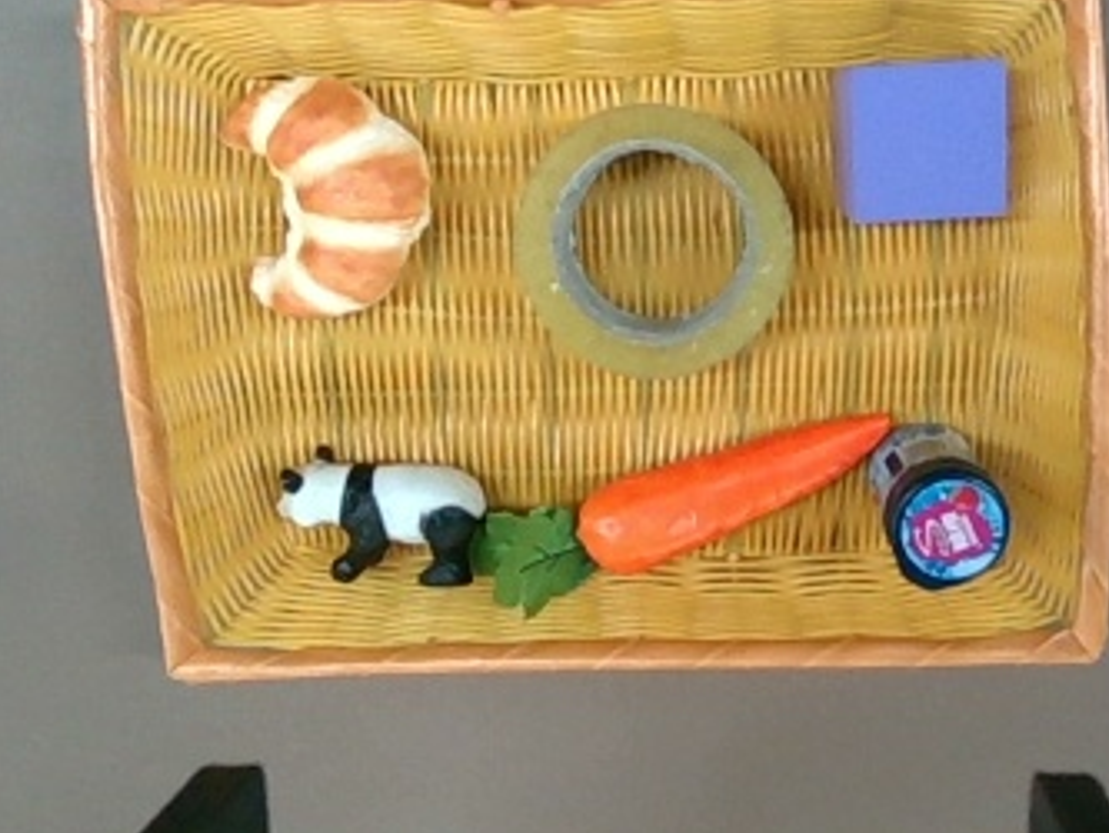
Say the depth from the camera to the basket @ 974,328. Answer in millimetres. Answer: 575 mm
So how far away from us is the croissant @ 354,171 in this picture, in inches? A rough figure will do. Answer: 20 in
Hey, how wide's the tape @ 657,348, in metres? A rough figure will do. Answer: 0.11 m
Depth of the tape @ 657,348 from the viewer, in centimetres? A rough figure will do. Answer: 53 cm
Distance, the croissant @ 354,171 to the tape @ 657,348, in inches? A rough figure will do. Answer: 6 in
